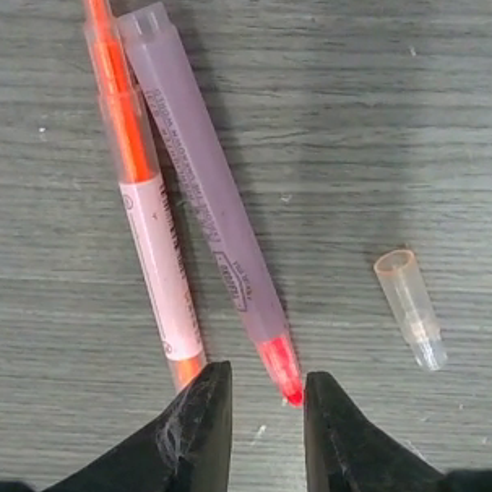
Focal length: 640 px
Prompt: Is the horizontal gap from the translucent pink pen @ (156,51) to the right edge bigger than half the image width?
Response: yes

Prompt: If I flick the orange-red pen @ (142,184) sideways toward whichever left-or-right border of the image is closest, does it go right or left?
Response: left

